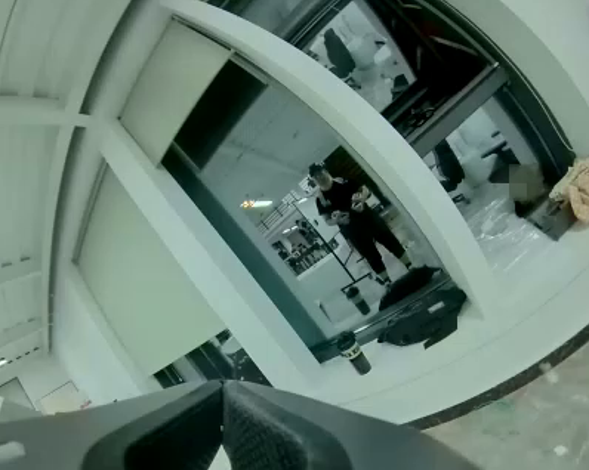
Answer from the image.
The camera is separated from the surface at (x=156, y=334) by 1366 millimeters.
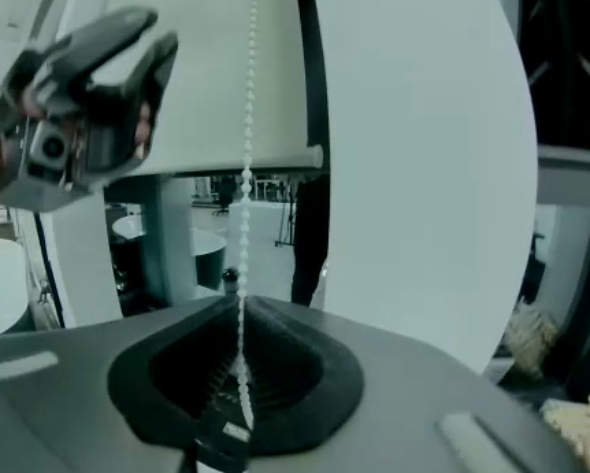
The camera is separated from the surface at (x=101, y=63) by 68 millimeters.
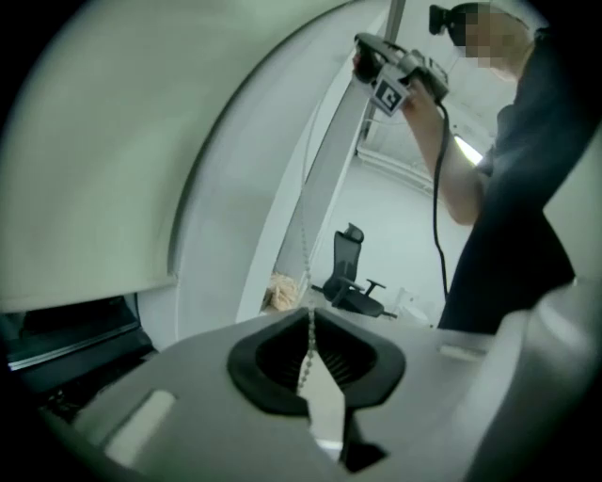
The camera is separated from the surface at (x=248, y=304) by 212 millimeters.
